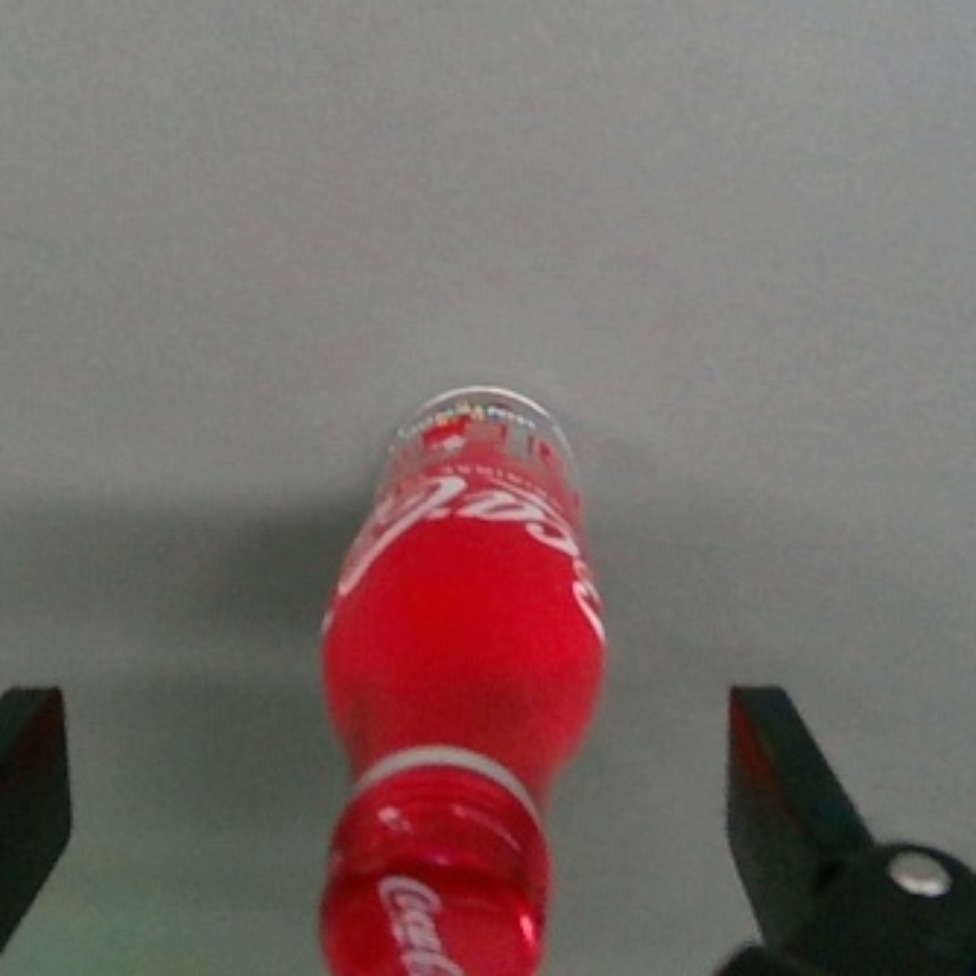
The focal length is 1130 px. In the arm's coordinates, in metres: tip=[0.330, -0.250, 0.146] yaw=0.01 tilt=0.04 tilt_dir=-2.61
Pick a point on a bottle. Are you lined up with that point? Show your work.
Bottle: at (463, 626)
Where the gripper would land: (383, 709)
Error right in the picture ≈ 0.011 m
Error up in the picture ≈ 0.005 m
Picture right, in the arm's axes = (cos(yaw), sin(yaw)) = (cos(0.01), sin(0.01)) = (1.000, 0.010)
Picture up, in the arm's axes = (-sin(yaw), cos(yaw)) = (-0.010, 1.000)
Move = error right · picture right + error up · picture up = 0.011 · (1.000, 0.010) + 0.005 · (-0.010, 1.000) = (0.011, 0.005) m
New position = tip + move = (0.330, -0.250) + (0.011, 0.005) = (0.341, -0.245) m
Length of the move = √(0.011² + 0.005²) = 0.012 m
Lined up (within 0.02 m)? 0.012 < 0.02, so yes
